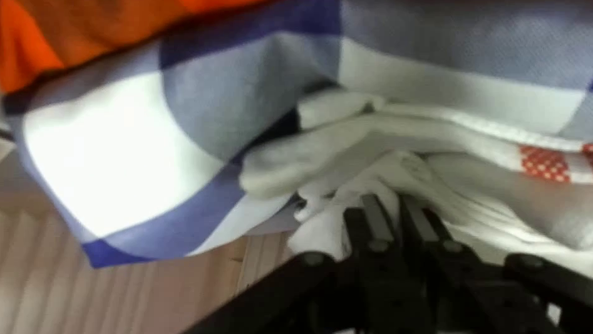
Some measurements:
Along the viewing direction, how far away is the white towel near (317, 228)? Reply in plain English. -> Measured from the camera, the white towel near (317, 228) is 156 mm away.
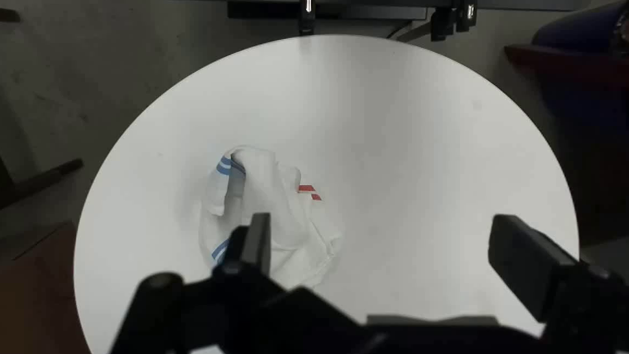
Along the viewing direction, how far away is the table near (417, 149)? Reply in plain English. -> Measured from the camera, the table near (417, 149) is 669 mm away.
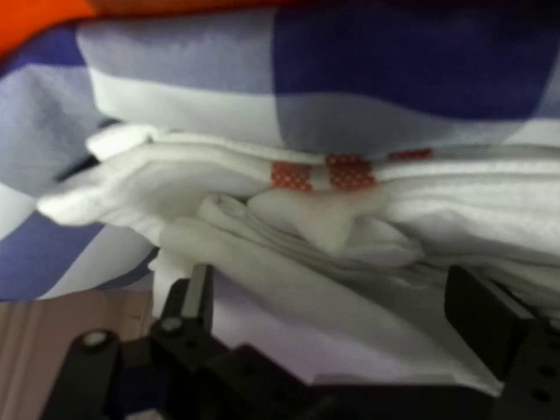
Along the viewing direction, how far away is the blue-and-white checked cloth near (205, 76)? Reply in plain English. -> Measured from the camera, the blue-and-white checked cloth near (205, 76) is 89 mm away.
